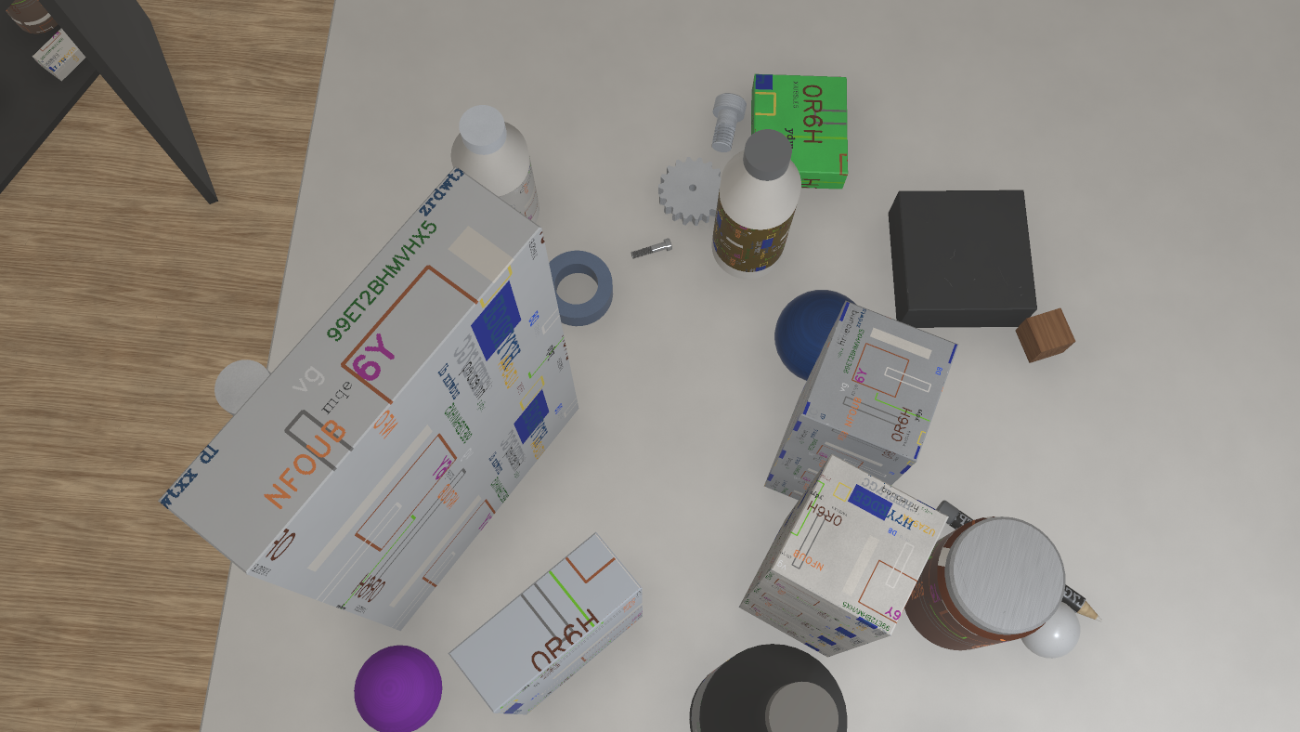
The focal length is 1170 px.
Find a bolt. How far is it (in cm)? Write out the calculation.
Location: (727, 120)
Endpoints: (721, 152), (732, 94)
Apparent size = √((732 − 721)² + (152 − 94)²) = 59 px
Physical size ≈ 4.6 cm
Distance from the camera = focal length × physical size ÷ apparent size = 1170 × 4.6 ÷ 59 = 91.2 cm
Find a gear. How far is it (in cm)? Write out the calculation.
Location: (690, 190)
Endpoints: (683, 224), (692, 162)
Apparent size = √((692 − 683)² + (224 − 162)²) = 63 px
Physical size ≈ 5.0 cm
Distance from the camera = focal length × physical size ÷ apparent size = 1170 × 5.0 ÷ 63 = 92.9 cm
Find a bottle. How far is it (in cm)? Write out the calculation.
Location: (756, 206)
Endpoints: (718, 194), (794, 213)
Apparent size = √((794 − 718)² + (213 − 194)²) = 78 px
Physical size ≈ 5.2 cm
Distance from the camera = focal length × physical size ÷ apparent size = 1170 × 5.2 ÷ 78 = 78.0 cm
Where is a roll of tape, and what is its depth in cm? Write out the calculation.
Location: (591, 269)
Endpoints: (576, 250), (591, 322)
Apparent size = √((591 − 576)² + (322 − 250)²) = 74 px
Physical size ≈ 5.6 cm
Distance from the camera = focal length × physical size ÷ apparent size = 1170 × 5.6 ÷ 74 = 88.5 cm
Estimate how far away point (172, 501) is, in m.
0.502
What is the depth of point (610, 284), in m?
0.862
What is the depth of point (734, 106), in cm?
89.9
